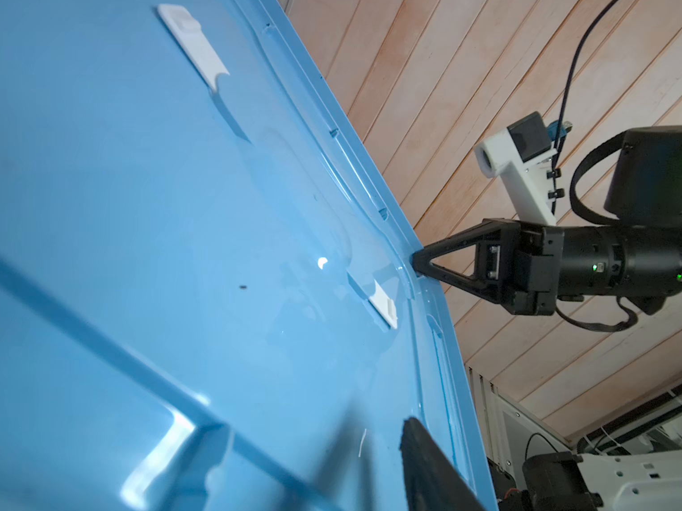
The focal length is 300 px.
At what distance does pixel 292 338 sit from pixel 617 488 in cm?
47.8

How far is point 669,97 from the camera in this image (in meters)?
0.49

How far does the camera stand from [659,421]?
0.60m

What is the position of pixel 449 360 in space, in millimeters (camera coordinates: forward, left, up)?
(242, -86, -79)

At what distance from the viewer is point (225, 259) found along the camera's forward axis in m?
0.08

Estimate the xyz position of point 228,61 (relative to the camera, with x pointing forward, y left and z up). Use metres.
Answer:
(0.128, 0.048, 0.077)

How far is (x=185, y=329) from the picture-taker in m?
0.06

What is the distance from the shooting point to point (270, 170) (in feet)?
0.39

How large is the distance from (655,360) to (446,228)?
18.30 inches

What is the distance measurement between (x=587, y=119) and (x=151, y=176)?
0.67m

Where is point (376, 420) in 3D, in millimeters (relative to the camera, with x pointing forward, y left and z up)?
(112, -13, -58)

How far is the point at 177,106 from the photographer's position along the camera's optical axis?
3.40 inches

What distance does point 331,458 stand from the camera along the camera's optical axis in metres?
0.09

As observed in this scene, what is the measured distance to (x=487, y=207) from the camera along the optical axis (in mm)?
612

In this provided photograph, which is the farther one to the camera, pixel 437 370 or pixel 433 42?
pixel 433 42

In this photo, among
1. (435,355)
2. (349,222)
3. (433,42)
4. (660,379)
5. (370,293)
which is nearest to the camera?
(370,293)

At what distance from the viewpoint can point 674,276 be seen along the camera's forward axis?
243mm

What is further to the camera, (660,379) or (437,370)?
(660,379)

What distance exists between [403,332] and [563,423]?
0.77 meters

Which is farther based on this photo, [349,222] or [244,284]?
[349,222]

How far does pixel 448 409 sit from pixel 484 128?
1.724 ft

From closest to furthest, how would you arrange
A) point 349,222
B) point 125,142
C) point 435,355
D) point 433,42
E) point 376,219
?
point 125,142 < point 349,222 < point 435,355 < point 376,219 < point 433,42

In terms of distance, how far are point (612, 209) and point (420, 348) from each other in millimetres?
197
